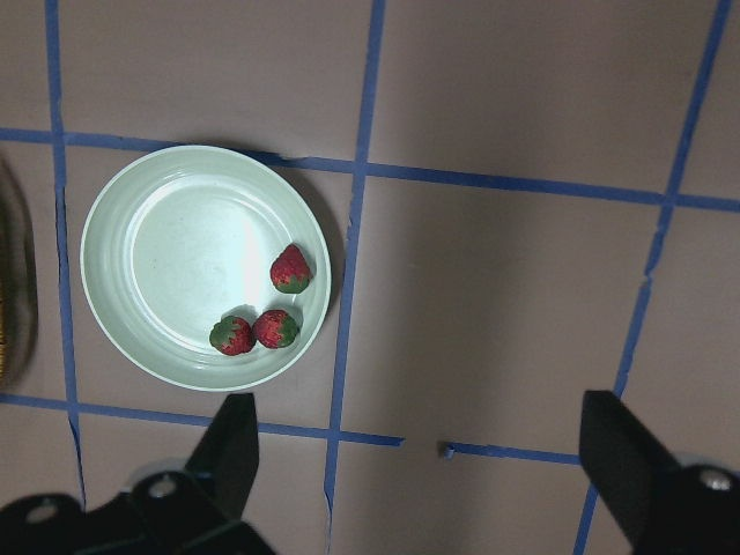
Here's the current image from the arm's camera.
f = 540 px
What's the distance to pixel column 520, row 197 from the camera position?
Answer: about 41.7 cm
Range to pixel column 222, row 31?
Answer: about 39.2 cm
how far between pixel column 352, row 331 and pixel column 222, row 31
Answer: about 25.0 cm
How far from pixel column 683, row 283 is pixel column 473, row 384?
Answer: about 18.8 cm
Pixel column 683, row 283 or pixel column 487, row 510: which one is farther away from the camera?
Answer: pixel column 487, row 510
